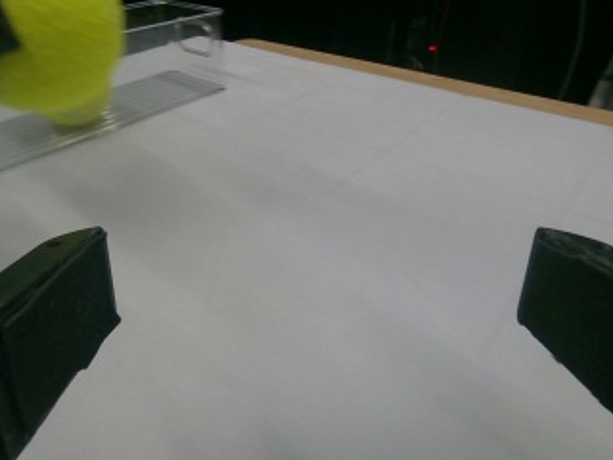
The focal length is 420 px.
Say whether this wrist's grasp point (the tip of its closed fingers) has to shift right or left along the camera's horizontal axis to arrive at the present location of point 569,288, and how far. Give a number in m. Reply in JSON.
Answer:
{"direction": "right", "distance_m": 0.048}

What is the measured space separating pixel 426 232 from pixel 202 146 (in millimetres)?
177

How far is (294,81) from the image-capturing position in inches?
17.00

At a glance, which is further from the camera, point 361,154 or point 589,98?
point 589,98

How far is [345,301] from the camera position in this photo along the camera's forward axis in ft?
0.628

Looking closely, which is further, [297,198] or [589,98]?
[589,98]

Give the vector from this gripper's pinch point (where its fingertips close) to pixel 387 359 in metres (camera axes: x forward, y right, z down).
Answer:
(0.055, 0.030, 0.045)

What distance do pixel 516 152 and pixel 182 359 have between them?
0.272 meters

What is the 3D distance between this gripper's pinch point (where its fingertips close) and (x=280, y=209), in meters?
0.138

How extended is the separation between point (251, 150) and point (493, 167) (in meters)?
0.170

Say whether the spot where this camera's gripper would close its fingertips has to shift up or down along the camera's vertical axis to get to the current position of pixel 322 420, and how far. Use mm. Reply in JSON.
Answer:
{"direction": "down", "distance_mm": 61}

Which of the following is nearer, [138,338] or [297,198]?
[138,338]

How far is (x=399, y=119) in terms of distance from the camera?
356mm

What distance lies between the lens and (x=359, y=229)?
0.771 feet

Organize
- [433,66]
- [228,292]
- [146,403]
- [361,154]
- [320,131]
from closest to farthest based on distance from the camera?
[146,403] < [228,292] < [361,154] < [320,131] < [433,66]

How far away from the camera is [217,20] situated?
370 millimetres

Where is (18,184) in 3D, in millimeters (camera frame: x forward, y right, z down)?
(265, -193, -30)

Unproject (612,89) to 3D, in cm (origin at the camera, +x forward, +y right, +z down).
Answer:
(129.2, 90.9, -42.0)

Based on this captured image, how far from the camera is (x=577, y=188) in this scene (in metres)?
0.272

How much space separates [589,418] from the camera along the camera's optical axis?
15.1cm

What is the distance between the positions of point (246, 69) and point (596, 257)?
17.41 inches

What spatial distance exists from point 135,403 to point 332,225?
0.444 feet

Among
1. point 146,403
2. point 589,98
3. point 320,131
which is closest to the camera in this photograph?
point 146,403

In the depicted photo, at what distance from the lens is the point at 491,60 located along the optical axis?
1.532m

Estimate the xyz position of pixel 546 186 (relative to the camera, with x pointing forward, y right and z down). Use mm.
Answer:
(273, 152, -27)

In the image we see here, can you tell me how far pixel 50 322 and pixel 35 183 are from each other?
252 mm

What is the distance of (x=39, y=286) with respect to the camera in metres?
0.064
